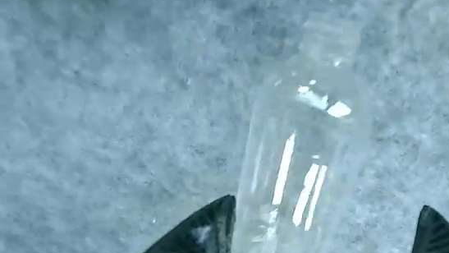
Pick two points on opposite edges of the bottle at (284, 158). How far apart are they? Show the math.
Actual size ≈ 5.0 cm
Edges: (246, 149), (355, 176)
Size in pixels = √((355 - 246)² + (176 - 149)²) = 112 px
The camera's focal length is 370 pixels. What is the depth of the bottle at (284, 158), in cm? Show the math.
Depth = focal length · actual size / size in pixels = 370 · 5.0 / 112 = 16.5 cm
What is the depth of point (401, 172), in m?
0.164
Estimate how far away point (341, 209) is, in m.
0.172
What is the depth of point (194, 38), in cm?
14.3
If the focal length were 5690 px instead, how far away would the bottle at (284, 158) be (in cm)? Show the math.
Depth = focal length · actual size / size in pixels = 5690 · 5.0 / 112 = 254.0 cm
